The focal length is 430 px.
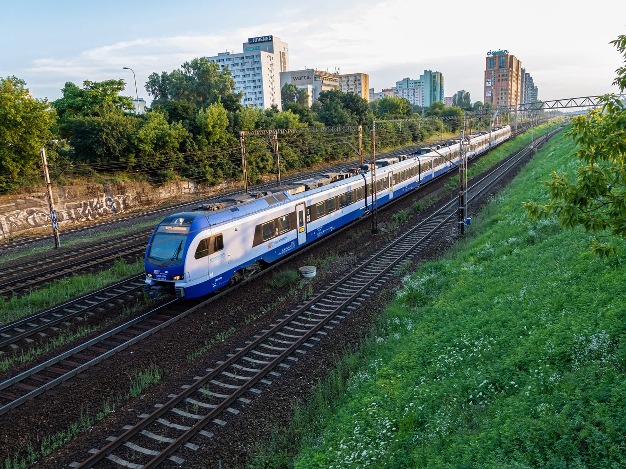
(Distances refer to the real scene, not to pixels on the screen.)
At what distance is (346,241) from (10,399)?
15.6 metres

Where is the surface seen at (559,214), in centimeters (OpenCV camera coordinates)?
(320, -26, 562)

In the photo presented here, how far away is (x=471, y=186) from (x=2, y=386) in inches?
1332

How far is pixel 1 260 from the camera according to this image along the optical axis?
20.8m

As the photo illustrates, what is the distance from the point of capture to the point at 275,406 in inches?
355

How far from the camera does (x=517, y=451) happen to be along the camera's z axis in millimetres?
5553

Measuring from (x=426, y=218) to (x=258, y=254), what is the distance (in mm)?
13502

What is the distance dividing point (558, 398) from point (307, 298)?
936 centimetres

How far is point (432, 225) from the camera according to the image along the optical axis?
24337 millimetres

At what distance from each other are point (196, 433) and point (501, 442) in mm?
5448

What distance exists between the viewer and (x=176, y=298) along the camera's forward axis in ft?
44.9

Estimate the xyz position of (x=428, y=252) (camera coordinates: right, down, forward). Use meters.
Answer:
(5.21, 0.80, 19.45)

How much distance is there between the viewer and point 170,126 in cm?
4057

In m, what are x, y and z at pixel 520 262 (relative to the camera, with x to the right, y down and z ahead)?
(6.41, 0.87, 13.37)

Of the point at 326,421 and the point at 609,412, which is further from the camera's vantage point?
the point at 326,421

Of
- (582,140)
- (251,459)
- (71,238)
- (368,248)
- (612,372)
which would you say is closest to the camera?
(582,140)

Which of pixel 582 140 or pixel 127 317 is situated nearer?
pixel 582 140

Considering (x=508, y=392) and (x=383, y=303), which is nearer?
(x=508, y=392)

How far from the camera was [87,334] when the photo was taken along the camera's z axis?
1256 centimetres

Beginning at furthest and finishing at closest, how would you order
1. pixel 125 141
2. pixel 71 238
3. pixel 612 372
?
pixel 125 141 > pixel 71 238 > pixel 612 372

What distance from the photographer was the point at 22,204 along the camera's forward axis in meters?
28.3

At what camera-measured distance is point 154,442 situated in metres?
8.04

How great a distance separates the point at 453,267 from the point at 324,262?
5.59 m
